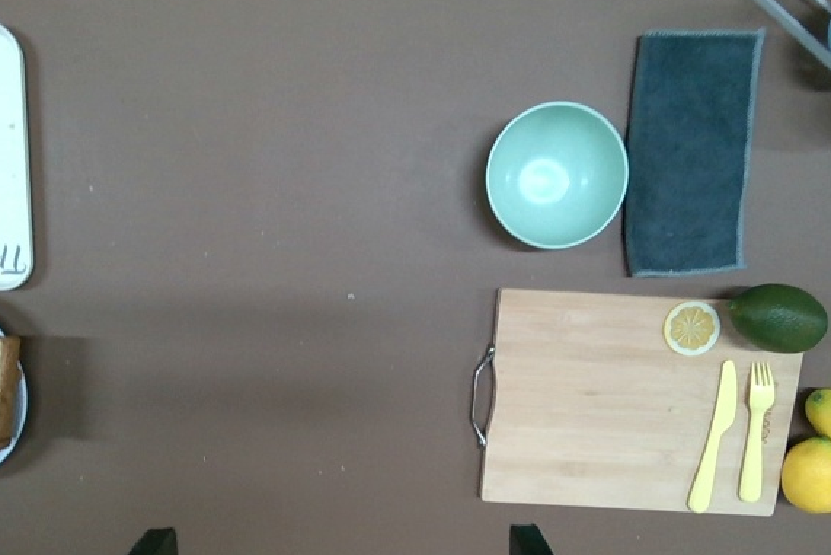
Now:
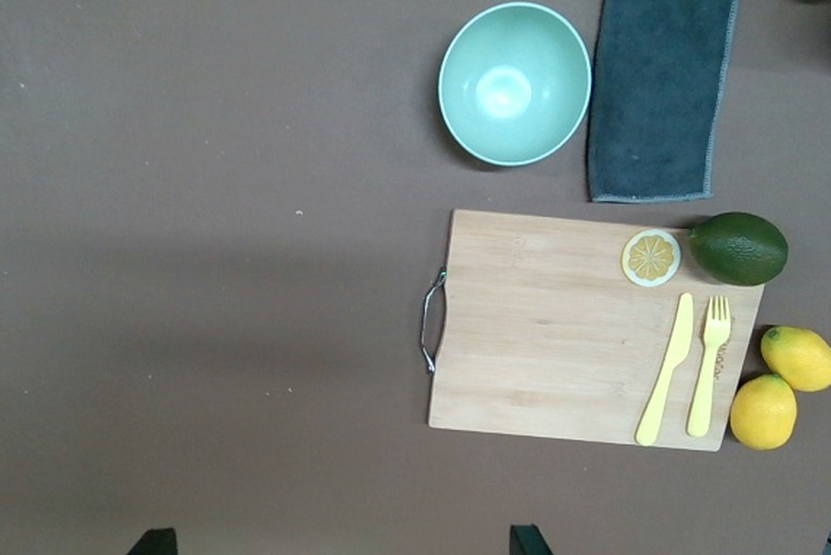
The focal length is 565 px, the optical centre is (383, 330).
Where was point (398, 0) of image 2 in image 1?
[441, 101]
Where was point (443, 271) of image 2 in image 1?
[491, 348]
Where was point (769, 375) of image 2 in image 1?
[817, 438]
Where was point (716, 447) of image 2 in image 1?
[770, 512]
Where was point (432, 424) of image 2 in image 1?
[485, 498]
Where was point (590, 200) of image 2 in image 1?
[629, 275]
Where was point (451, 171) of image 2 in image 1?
[496, 253]
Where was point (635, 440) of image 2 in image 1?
[687, 507]
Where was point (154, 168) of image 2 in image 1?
[213, 259]
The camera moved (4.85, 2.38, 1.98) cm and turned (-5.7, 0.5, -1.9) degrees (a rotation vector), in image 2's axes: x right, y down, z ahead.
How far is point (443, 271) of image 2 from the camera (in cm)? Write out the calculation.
In image 1: (491, 348)
Lens distortion: small
With the camera's turn undone = (491, 348) rotated by (5.7, -0.5, 1.9) degrees = (486, 295)
Parallax in x = 486 − 443 = 43 px
Pixels from centre = 486 − 383 = 103 px
Depth = (focal length × move right − pixels from centre × move ahead) ÷ parallax = (565 × 4.85 − 103 × 1.98) ÷ 43 = (2740.25 − 203.94) ÷ 43 = 2536.31 ÷ 43 = 59.0 cm
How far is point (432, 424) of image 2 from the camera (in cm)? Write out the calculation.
In image 1: (485, 498)
Lens distortion: small
With the camera's turn undone = (485, 498) rotated by (5.7, -0.5, 1.9) degrees = (473, 441)
Parallax in x = 473 − 432 = 41 px
Pixels from centre = 473 − 383 = 90 px
Depth = (focal length × move right − pixels from centre × move ahead) ÷ parallax = (565 × 4.85 − 90 × 1.98) ÷ 41 = (2740.25 − 178.2) ÷ 41 = 2562.05 ÷ 41 = 62.5 cm
